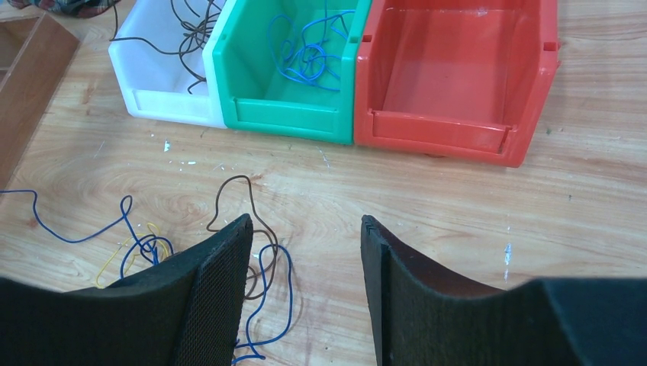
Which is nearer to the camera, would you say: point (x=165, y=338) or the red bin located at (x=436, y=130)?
point (x=165, y=338)
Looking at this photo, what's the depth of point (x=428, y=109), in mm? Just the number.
284
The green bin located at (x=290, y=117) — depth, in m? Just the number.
0.272
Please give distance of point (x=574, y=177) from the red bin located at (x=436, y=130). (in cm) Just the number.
10.9
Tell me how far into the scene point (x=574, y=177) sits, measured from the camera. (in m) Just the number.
0.237
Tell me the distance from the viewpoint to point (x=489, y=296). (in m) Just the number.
0.042
